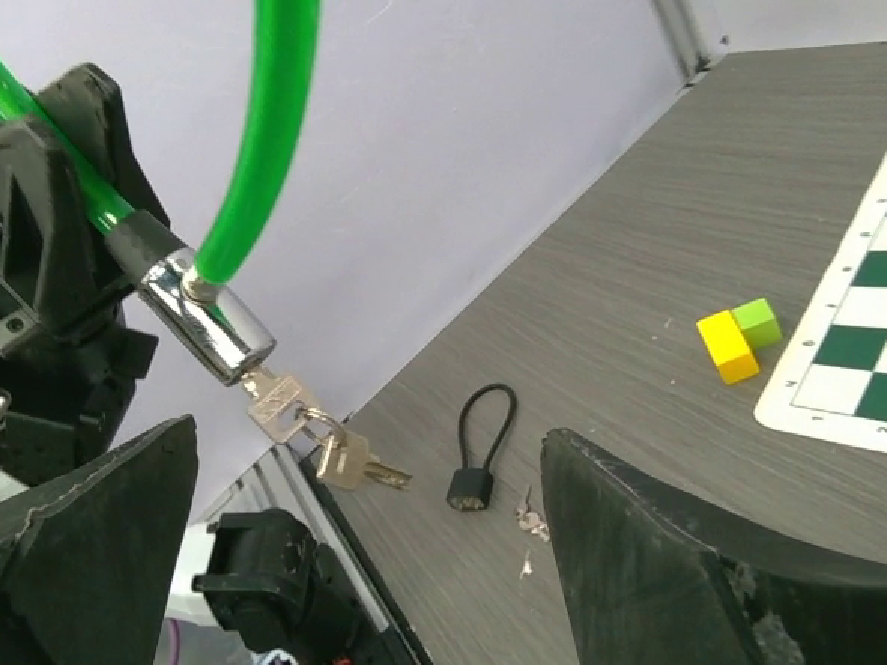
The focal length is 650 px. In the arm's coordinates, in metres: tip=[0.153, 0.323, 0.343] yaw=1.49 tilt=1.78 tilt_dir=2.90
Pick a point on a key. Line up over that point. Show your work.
Key: at (280, 397)
Spot straight below the gripper: below the image
Offset right in the image ≈ -0.033 m
Offset up in the image ≈ 0.040 m
Image right, in the arm's axes = (cos(yaw), sin(yaw)) = (cos(1.49), sin(1.49)) = (0.081, 0.997)
Image up, in the arm's axes = (-sin(yaw), cos(yaw)) = (-0.997, 0.081)
Move = offset right * image right + offset up * image up = -0.033 * (0.081, 0.997) + 0.040 * (-0.997, 0.081) = (-0.043, -0.030) m
Goal = tip + move = (0.153, 0.323) + (-0.043, -0.030) = (0.110, 0.293) m
Distance to move = sqrt((-0.043)^2 + (-0.030)^2) = 0.052 m
Lined up before moving (within 0.02 m)? 0.052 >= 0.02, so no
